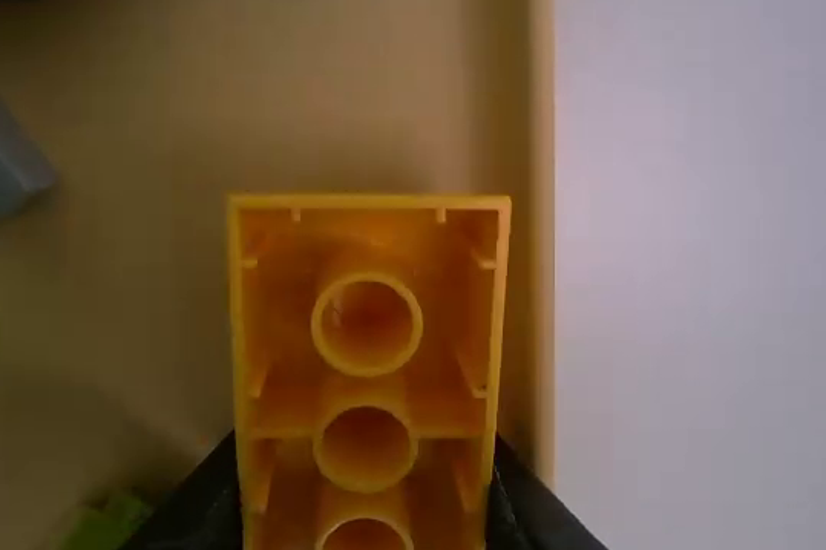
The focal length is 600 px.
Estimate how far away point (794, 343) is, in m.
0.11
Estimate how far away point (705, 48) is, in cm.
9.3
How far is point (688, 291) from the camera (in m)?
0.10
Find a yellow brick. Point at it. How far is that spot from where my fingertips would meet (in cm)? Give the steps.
Where the fingertips would meet: at (359, 461), depth ≈ 9.5 cm
Yellow brick: at (367, 394), depth ≈ 7.5 cm
Ahead = object depth − fingertip depth = 7.5 − 9.5 = -2.0 cm
Right of the fingertips ≈ 0.1 cm
Down from the fingertips ≈ -1.6 cm
Distance = √(ahead² + right² + down²) = √((-2.0)² + 0.1² + (-1.6)²) = 2.6 cm
